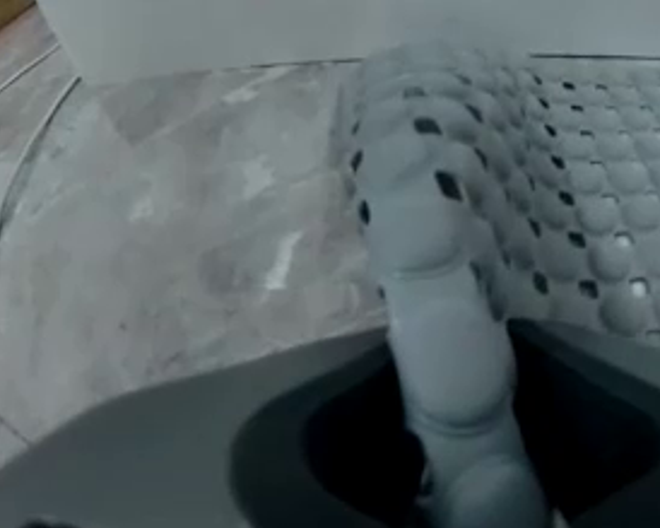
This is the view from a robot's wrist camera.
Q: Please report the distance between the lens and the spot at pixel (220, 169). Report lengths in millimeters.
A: 286 millimeters
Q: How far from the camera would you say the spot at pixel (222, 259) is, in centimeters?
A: 24.3 centimeters
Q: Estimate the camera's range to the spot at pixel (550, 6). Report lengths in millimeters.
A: 194 millimeters
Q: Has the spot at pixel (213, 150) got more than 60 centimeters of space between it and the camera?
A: nope
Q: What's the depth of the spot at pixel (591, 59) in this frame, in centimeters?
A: 21.2 centimeters
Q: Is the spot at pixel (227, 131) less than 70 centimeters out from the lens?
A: yep
